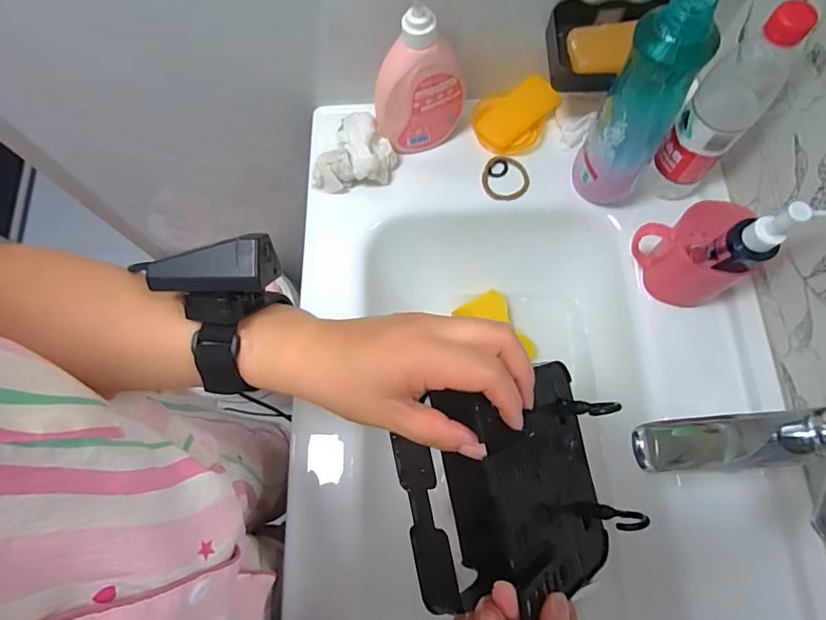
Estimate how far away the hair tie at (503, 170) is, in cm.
59.9
